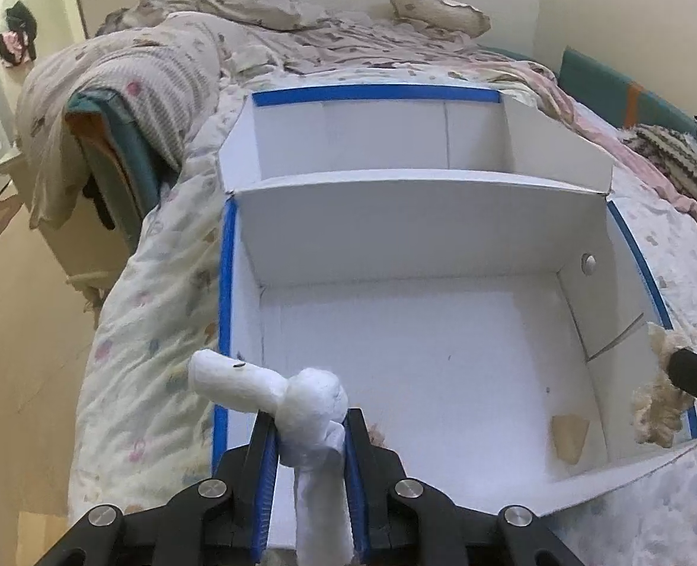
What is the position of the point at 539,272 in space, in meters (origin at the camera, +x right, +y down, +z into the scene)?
(0.211, -0.016, 0.366)

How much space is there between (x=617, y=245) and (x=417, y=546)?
321 millimetres

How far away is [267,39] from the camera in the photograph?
1.094 metres

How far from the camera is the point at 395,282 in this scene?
35.5cm

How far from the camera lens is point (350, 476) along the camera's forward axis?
8.6 centimetres

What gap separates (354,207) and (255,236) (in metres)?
0.082

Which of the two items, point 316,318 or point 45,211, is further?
point 45,211

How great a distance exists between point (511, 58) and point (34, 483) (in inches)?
90.11

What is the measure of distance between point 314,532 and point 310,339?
232mm

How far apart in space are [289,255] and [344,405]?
8.72 inches

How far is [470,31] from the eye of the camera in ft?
3.997

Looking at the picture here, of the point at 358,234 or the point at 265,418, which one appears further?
the point at 358,234

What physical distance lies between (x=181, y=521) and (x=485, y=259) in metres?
0.338

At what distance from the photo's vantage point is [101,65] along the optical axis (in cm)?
38.6

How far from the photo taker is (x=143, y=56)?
43.2 centimetres

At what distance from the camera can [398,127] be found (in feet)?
1.476

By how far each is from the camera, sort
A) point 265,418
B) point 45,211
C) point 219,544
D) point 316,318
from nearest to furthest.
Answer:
point 219,544 → point 265,418 → point 316,318 → point 45,211

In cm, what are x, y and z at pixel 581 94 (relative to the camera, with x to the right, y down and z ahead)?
(96.3, -78.8, 112.1)

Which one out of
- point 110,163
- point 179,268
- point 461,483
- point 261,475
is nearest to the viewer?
point 261,475

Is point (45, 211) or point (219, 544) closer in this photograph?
point (219, 544)

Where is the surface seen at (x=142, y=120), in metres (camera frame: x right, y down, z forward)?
(-0.283, -0.242, 0.426)

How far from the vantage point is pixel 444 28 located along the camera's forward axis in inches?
48.23

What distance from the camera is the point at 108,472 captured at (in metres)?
0.234
